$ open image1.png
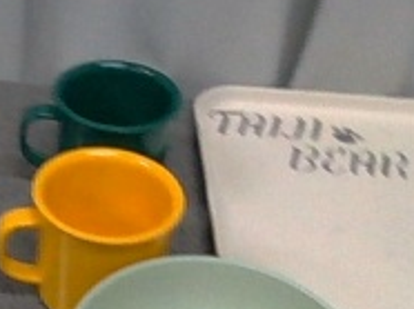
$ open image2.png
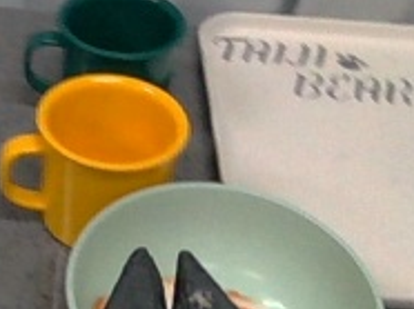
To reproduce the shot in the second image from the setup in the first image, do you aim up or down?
down
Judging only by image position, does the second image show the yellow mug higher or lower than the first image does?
higher
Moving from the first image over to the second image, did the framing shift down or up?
down
